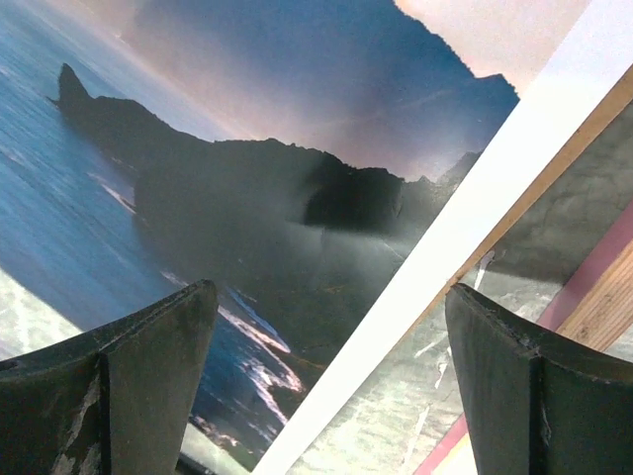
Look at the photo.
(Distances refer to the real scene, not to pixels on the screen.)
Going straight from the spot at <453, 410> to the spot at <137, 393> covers 156 millimeters.
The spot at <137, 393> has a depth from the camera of 96 millimeters.
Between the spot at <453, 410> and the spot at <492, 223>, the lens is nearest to the spot at <492, 223>.
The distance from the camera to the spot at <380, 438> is 241 millimeters.
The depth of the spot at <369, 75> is 136 millimeters.
